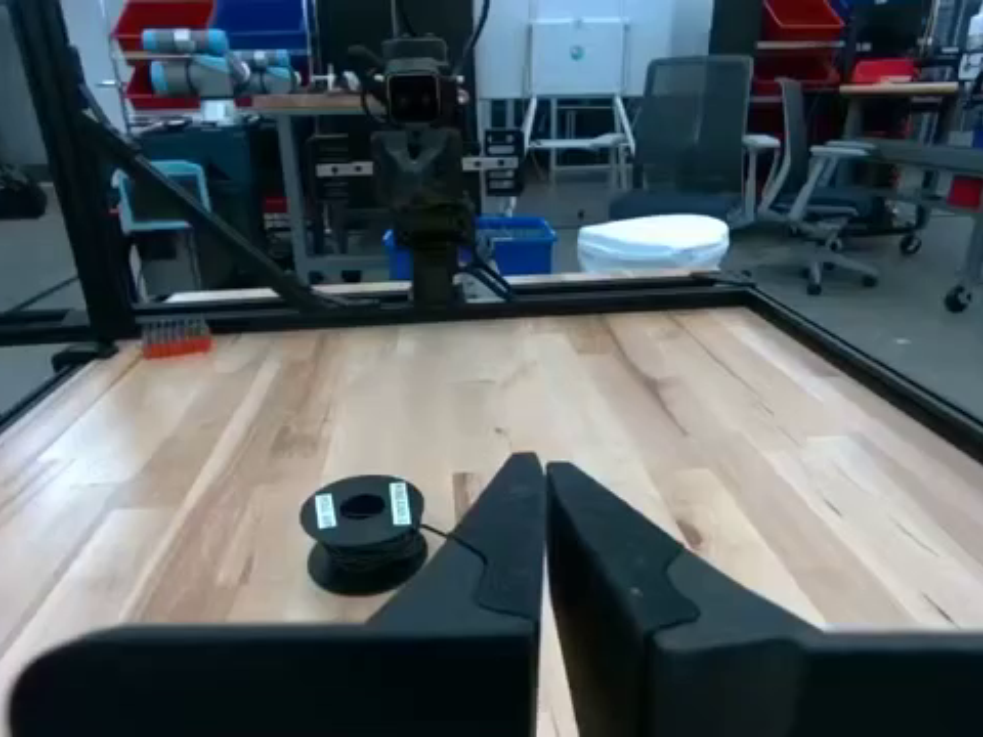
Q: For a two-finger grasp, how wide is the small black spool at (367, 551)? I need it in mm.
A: roughly 53 mm
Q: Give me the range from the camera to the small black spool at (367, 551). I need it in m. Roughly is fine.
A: roughly 0.34 m
